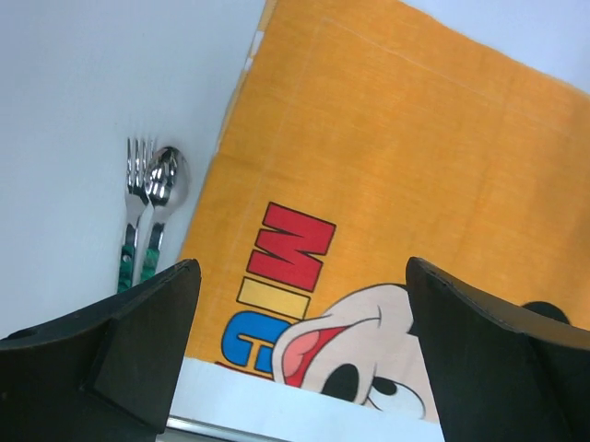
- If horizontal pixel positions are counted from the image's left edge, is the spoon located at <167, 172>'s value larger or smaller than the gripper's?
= smaller
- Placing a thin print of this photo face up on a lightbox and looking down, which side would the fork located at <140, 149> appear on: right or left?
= left
